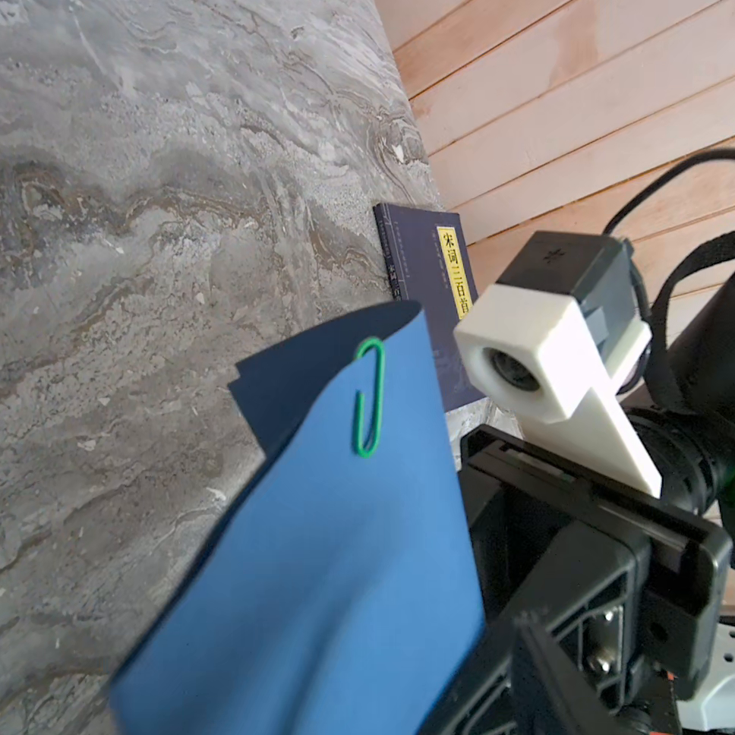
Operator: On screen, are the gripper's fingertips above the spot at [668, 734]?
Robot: Yes.
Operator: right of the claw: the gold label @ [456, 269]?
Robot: Yes
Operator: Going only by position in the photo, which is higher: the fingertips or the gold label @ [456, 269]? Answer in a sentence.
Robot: The gold label @ [456, 269] is higher in the photo.
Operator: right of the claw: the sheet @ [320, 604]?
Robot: No
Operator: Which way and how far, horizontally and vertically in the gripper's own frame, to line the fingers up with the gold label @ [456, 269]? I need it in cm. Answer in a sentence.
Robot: Aligning the claw with the gold label @ [456, 269] in the gripper frame takes 7.0 centimetres to the right and 7.0 centimetres down.
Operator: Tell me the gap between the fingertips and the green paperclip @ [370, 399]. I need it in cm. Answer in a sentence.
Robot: That's about 4.5 centimetres.
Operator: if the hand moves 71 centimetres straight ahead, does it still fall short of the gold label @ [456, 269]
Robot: No
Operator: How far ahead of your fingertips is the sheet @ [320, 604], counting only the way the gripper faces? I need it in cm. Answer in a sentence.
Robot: It's 1.4 centimetres.
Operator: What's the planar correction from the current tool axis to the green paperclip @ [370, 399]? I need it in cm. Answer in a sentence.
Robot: Shift 0.4 centimetres to the left and 3.1 centimetres up.
